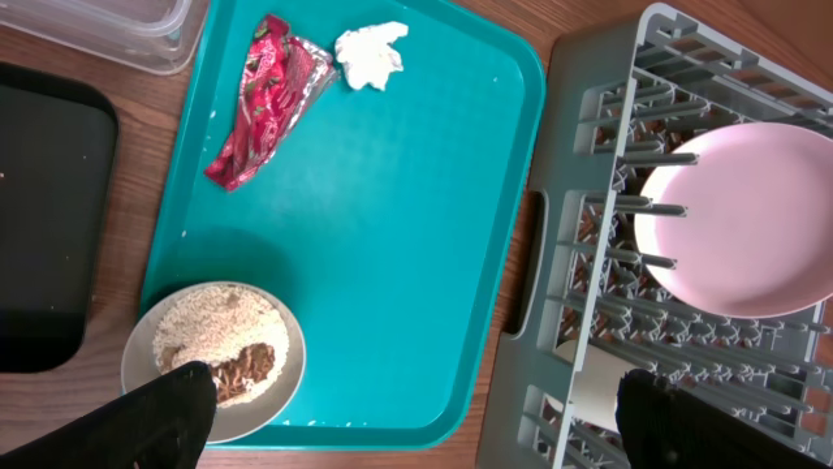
* **the wrapper seen at column 260, row 116 side relative to gripper (left/right):** Left
* **lateral gap to the tissue seen at column 371, row 55:** 3.7 cm to the left
* **gripper-frame vertical shift to the wrapper seen at column 260, row 116:** 1.3 cm up
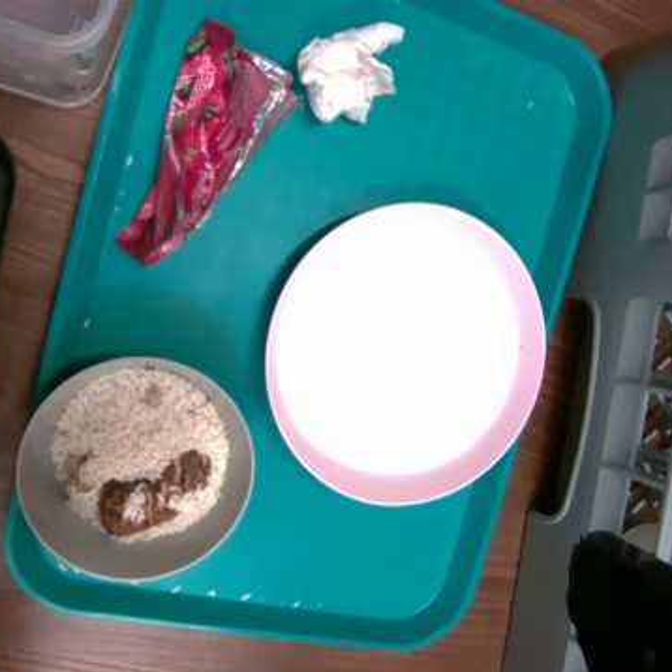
* **the white tissue seen at column 350, row 70 side relative to gripper (left/right):** Right
* **lateral gap to the red wrapper seen at column 199, row 139:** 4.4 cm to the left
* **gripper-frame vertical shift to the red wrapper seen at column 199, row 139:** 2.4 cm up
